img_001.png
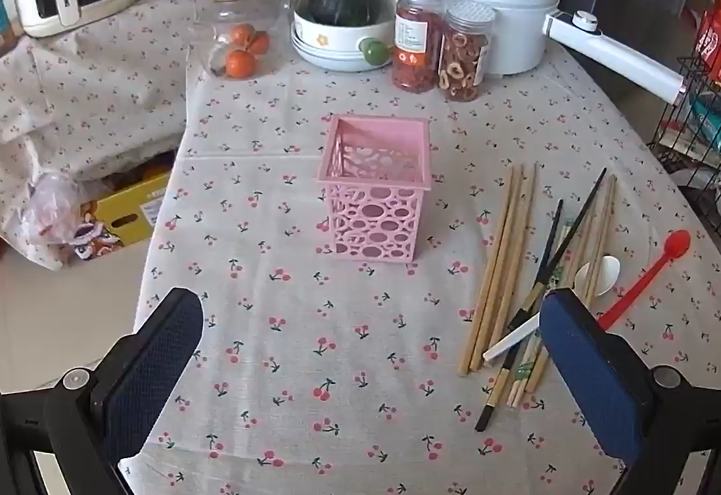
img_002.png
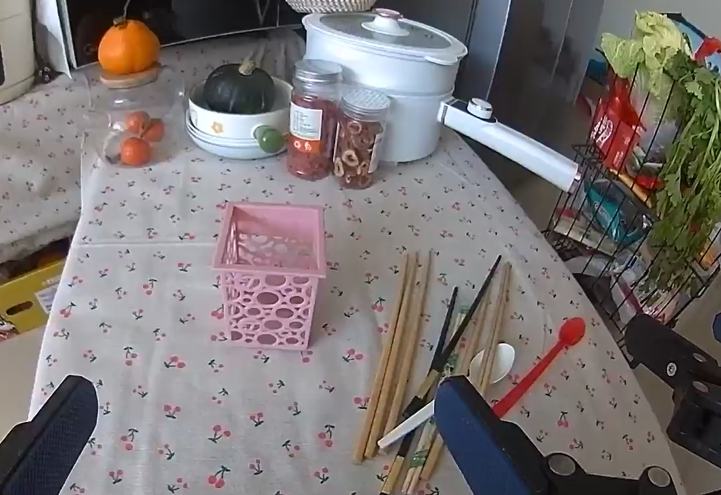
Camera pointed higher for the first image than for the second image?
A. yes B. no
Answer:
B
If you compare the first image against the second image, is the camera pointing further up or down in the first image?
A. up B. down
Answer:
B
